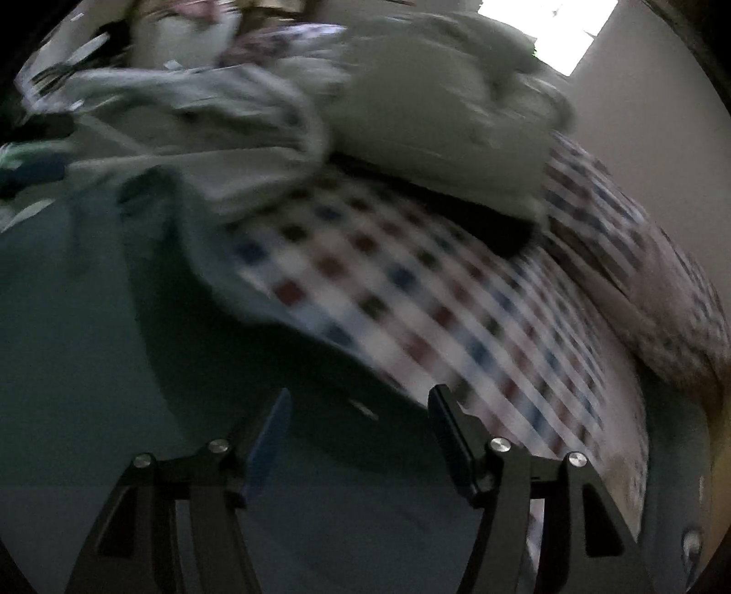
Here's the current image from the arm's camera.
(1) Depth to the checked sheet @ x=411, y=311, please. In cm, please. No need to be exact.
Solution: roughly 23 cm
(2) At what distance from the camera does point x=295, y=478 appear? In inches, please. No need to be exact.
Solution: roughly 5 in
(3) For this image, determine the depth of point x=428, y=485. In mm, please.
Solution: roughly 158 mm
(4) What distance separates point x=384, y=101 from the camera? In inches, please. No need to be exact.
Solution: roughly 9 in
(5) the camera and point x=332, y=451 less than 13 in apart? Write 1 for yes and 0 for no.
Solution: 1
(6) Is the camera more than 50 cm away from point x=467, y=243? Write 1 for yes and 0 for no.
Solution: 0
